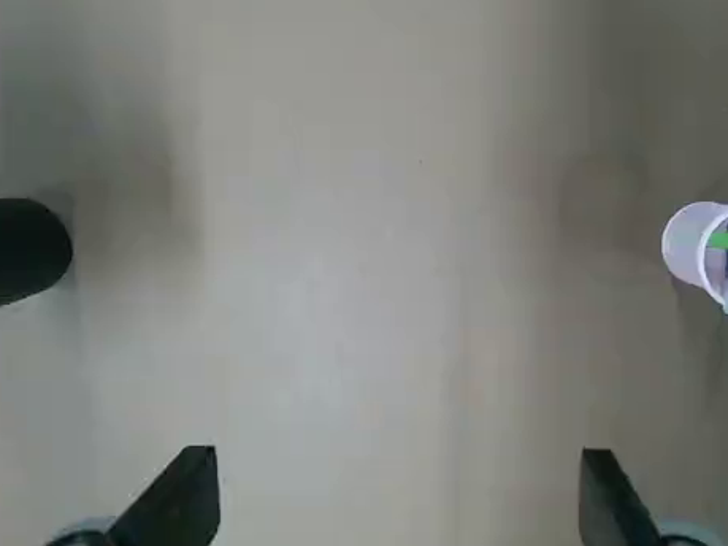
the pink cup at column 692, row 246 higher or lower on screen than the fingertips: higher
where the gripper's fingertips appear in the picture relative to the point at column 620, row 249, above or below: below
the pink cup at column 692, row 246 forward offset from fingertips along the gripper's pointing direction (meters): 0.381
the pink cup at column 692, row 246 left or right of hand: right
